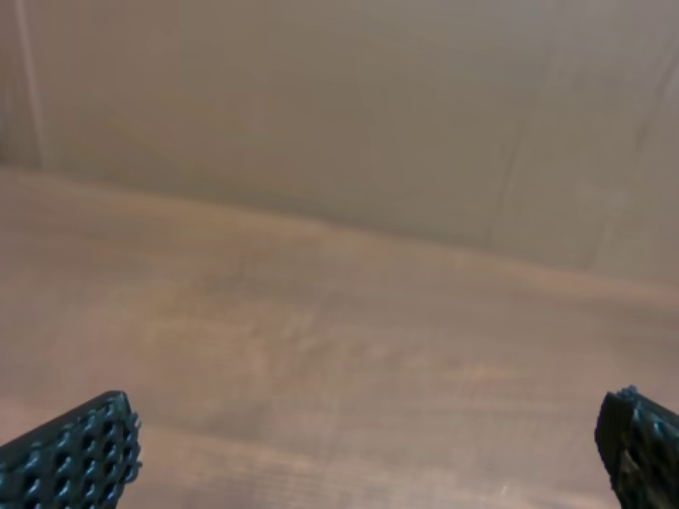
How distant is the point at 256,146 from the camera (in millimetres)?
617

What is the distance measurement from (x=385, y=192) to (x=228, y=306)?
0.280 meters

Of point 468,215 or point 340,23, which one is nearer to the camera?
point 340,23

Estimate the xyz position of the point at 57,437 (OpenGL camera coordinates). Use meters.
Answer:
(-0.046, -0.030, -0.077)

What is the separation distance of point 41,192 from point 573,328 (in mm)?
660

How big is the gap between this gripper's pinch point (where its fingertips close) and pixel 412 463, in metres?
0.238

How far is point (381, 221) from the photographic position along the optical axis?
2.094ft

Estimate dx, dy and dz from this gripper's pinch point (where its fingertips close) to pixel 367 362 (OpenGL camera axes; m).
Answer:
(0.020, -0.057, -0.292)

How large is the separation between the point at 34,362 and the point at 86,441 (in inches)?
12.45

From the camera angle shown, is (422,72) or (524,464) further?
(422,72)

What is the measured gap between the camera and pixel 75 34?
59.3cm

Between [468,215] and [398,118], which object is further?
[468,215]

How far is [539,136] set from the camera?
560mm

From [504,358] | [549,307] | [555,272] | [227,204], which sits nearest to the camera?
[504,358]

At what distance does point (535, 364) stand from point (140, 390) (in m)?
0.332

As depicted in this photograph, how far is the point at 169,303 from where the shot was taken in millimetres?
426

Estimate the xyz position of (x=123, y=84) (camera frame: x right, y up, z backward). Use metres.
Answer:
(-0.281, 0.223, -0.612)

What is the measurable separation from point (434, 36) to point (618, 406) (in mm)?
527

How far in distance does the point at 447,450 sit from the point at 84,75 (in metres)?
0.630

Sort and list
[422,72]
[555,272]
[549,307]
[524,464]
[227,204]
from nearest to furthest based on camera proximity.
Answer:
[524,464], [549,307], [422,72], [555,272], [227,204]

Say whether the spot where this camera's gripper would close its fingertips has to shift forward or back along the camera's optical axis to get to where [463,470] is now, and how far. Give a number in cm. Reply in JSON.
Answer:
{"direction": "forward", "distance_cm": 20.8}

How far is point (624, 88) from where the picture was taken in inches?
20.64

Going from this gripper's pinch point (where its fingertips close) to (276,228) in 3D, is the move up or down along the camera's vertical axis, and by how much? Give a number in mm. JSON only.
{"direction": "up", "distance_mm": 68}

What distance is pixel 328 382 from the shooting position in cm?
36.0

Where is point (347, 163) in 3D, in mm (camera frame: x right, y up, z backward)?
(11, 120, -608)

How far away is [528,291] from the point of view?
53.7 centimetres

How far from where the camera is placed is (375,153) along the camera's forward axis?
0.597m
